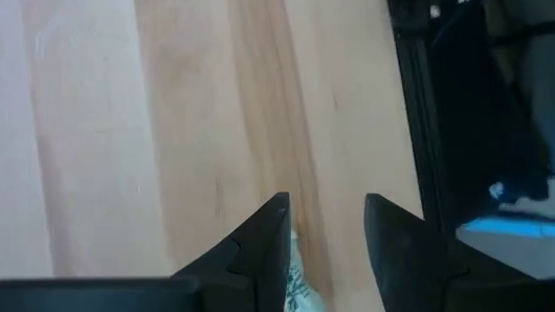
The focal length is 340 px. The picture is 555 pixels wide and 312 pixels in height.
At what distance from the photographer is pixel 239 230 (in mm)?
79

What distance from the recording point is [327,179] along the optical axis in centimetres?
18.3

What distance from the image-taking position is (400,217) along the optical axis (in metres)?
0.084

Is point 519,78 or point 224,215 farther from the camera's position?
point 519,78

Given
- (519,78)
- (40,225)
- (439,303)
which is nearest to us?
(439,303)

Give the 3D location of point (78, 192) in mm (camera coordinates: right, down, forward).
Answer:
(-88, 16, 154)

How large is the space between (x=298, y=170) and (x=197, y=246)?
0.063 m

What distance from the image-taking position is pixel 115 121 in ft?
0.523

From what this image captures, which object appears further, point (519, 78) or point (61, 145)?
point (519, 78)

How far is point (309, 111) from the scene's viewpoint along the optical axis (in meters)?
0.182

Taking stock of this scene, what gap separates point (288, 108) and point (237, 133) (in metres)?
0.030

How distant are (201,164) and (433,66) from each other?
5.84 inches

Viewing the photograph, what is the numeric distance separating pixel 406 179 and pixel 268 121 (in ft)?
0.291

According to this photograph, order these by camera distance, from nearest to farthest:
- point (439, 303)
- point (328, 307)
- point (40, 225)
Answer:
point (439, 303) → point (40, 225) → point (328, 307)

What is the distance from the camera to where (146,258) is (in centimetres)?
16.0

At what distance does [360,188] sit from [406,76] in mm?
73

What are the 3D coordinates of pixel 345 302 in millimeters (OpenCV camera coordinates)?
(37, 79, 182)

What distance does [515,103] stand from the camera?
0.408 m

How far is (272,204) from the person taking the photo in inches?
3.80

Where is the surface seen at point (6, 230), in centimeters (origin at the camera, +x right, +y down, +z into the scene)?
(-11.2, 3.1, 14.7)

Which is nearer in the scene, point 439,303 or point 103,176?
point 439,303

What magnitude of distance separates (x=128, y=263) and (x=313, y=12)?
15.8 centimetres

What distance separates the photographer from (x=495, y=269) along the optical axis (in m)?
0.059
